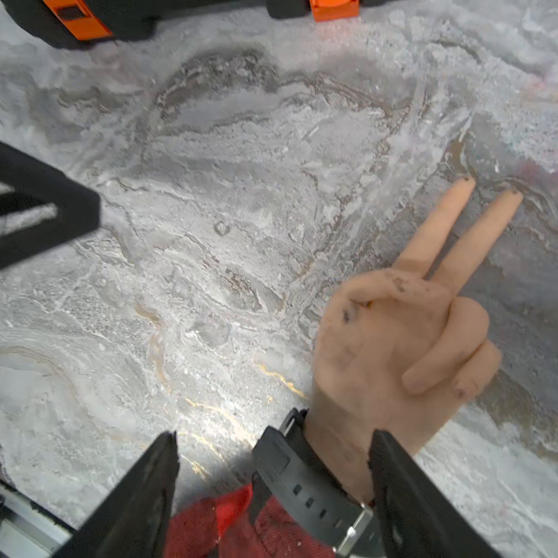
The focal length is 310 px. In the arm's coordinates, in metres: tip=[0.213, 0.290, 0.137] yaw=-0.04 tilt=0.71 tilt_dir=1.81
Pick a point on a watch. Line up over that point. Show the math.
Watch: at (341, 521)
Spot straight below the gripper: (320, 391)
Error right in the picture ≈ 0.016 m
Error up in the picture ≈ -0.042 m
Picture right, in the arm's axes = (cos(yaw), sin(yaw)) = (cos(-0.04), sin(-0.04)) = (0.999, -0.040)
Picture up, in the arm's axes = (-sin(yaw), cos(yaw)) = (0.040, 0.999)
Move = error right × picture right + error up × picture up = 0.016 × (0.999, -0.040) + (-0.042) × (0.040, 0.999) = (0.014, -0.043) m
New position = tip + move = (0.213, 0.290) + (0.014, -0.043) = (0.227, 0.247) m
Distance to move = √(0.014² + (-0.043)²) = 0.045 m
Lined up to begin with (within 0.02 m)? 0.045 ≥ 0.02, so no
